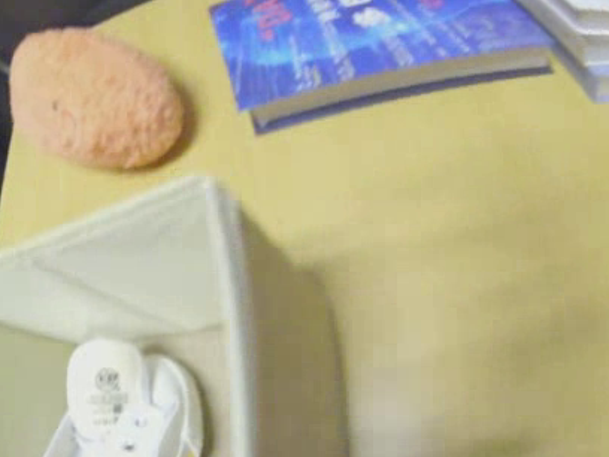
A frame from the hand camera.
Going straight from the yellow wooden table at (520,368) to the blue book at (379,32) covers 0.299 meters.
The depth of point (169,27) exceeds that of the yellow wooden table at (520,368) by 0.230 meters.
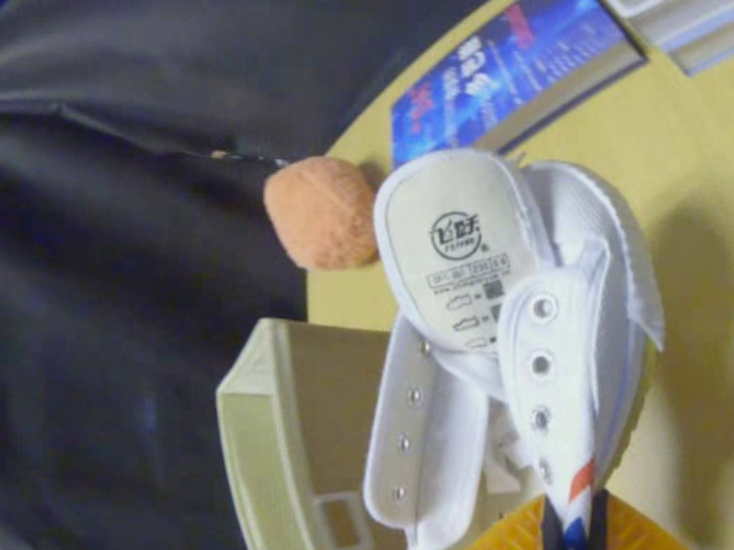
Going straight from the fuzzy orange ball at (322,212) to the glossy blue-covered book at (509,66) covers 0.275 meters.
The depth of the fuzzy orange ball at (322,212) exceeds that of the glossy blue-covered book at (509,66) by 0.148 meters.
